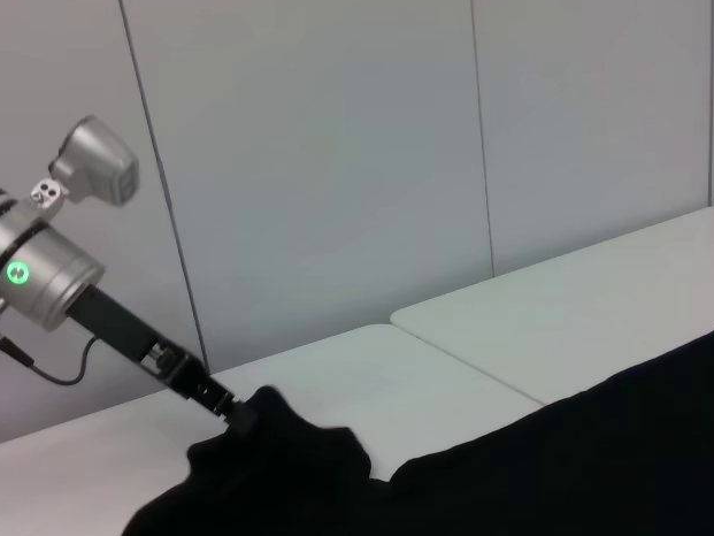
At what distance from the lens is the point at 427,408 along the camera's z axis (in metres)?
0.588

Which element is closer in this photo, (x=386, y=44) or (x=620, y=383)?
(x=620, y=383)

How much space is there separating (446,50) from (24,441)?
23.53 inches

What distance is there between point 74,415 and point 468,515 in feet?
1.423

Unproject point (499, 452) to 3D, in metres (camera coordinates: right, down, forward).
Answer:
(0.104, 0.135, 0.511)

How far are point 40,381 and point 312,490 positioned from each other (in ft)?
1.135

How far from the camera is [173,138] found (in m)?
0.699

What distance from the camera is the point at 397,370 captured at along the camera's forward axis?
0.667m

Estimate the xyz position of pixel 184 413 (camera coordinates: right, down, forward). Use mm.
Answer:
(-159, 134, 648)

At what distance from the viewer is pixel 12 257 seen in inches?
17.03

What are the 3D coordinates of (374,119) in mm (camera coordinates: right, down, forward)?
(20, -168, 787)

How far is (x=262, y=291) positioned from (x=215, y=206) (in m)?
0.108

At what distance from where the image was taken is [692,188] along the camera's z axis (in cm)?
103.4

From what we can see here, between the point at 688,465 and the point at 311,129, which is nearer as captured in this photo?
the point at 688,465

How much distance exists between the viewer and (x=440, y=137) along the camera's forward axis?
0.829 metres

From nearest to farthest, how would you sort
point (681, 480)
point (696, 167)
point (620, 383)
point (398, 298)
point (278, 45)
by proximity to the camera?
point (681, 480), point (620, 383), point (278, 45), point (398, 298), point (696, 167)

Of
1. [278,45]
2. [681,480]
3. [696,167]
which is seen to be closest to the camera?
[681,480]

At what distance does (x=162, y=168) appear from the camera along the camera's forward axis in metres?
0.702

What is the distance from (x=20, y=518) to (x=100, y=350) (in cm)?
21.3

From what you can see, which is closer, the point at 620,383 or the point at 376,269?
the point at 620,383

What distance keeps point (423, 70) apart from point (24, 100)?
1.363 ft

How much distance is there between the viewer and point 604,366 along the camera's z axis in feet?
2.024

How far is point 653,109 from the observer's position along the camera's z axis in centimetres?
96.1
